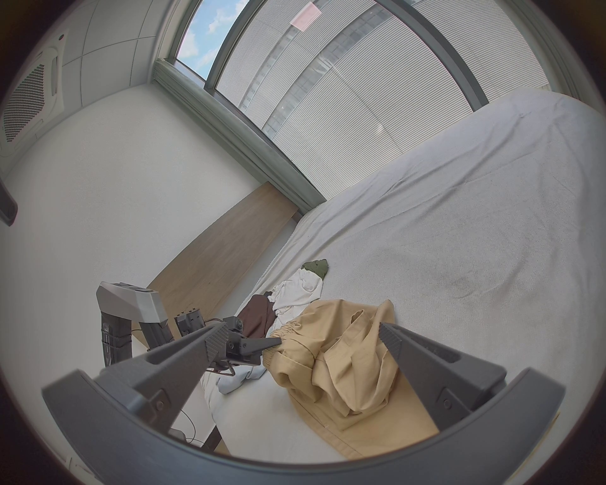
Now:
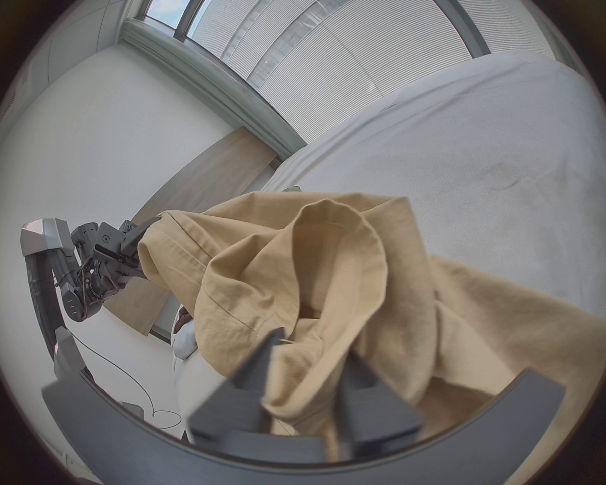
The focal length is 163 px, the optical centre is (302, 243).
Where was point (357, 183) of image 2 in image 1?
[372, 273]
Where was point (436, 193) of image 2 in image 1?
[419, 295]
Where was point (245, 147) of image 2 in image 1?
[271, 202]
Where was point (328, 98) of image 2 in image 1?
[344, 160]
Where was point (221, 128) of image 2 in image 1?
[249, 182]
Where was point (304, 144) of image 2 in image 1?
[322, 199]
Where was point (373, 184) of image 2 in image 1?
[382, 277]
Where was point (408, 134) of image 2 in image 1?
[411, 230]
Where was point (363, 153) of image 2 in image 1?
[377, 240]
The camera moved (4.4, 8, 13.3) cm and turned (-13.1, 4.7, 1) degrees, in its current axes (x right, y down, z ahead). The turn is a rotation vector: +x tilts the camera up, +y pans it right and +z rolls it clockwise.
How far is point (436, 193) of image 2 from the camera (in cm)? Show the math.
In image 1: (419, 295)
Lens distortion: too large to triangulate
Depth by eye ≈ 13.3 cm
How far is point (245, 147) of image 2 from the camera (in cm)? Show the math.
In image 1: (271, 202)
Lens distortion: too large to triangulate
Depth by eye ≈ 109.1 cm
